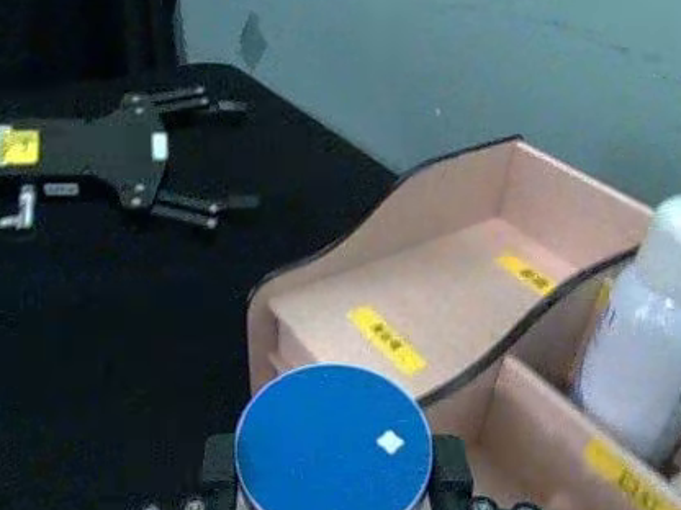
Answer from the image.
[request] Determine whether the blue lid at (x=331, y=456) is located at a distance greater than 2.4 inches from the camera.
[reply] Yes
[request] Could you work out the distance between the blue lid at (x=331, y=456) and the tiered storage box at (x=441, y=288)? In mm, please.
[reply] 217 millimeters
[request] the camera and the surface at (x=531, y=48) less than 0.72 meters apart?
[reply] Yes
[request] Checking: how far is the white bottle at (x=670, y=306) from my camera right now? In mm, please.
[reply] 230 millimeters
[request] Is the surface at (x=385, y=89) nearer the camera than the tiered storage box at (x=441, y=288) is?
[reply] No
